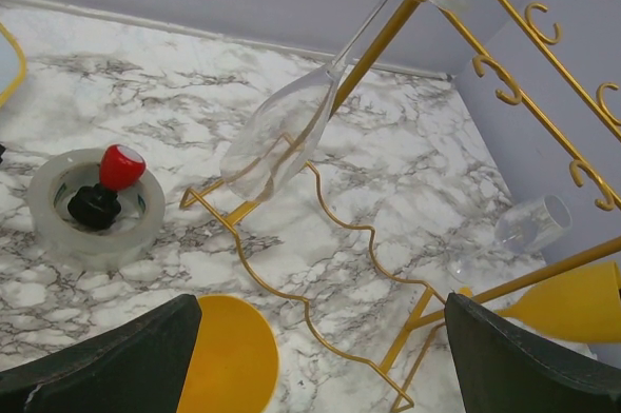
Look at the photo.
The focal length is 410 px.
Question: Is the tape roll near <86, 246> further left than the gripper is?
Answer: Yes.

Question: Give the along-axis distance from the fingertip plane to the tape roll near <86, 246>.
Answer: About 150 mm.

